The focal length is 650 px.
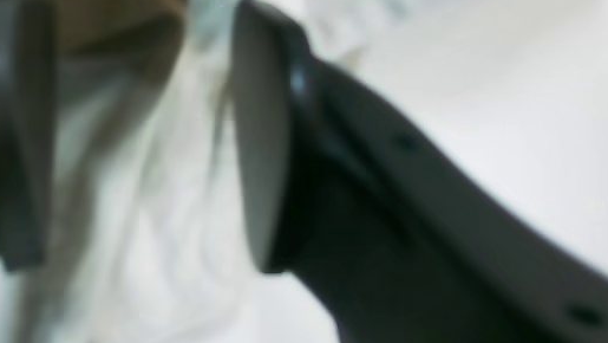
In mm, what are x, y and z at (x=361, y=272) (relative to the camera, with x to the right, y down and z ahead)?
(6, 12, 84)

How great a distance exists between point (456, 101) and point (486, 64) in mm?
10

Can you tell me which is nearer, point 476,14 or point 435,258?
point 435,258

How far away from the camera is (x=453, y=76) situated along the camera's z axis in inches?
6.03

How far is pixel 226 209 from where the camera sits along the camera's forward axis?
133mm

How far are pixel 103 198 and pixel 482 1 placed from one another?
0.091 metres

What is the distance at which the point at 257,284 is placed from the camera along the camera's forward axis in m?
0.158

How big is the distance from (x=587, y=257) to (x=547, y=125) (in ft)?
0.126

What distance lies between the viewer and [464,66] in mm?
153

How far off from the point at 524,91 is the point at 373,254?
9.3 cm

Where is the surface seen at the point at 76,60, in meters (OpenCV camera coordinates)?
(-0.040, -0.019, 0.109)

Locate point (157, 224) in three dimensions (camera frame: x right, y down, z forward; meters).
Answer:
(-0.029, 0.010, 0.126)

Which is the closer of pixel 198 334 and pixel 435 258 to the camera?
pixel 435 258

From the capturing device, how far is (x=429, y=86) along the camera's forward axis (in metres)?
0.152

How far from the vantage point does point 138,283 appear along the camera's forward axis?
131 millimetres

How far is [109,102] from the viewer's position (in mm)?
113

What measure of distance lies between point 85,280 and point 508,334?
0.280 ft

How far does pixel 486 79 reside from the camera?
156mm

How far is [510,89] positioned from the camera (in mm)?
159
